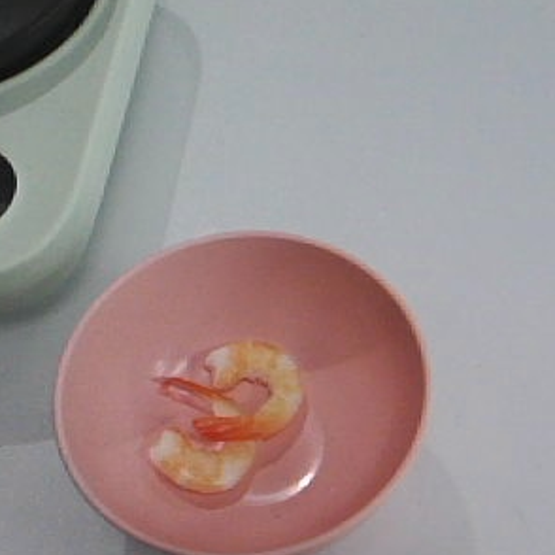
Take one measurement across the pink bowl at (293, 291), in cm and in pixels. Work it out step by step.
Actual size ≈ 13.1 cm
Edge pixels: (55, 398), (427, 398)
Apparent size = 427 − 55 = 372 px
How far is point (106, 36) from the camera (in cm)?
41.7
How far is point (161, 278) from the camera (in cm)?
35.9
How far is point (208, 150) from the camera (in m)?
0.462
